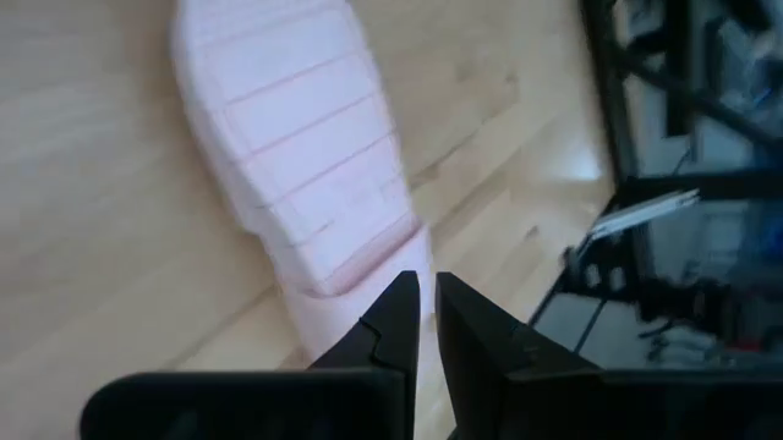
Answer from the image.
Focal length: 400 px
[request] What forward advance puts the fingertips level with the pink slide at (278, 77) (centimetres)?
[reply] 10.4 centimetres.
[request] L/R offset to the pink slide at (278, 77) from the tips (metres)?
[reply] My estimate is 0.066 metres left.
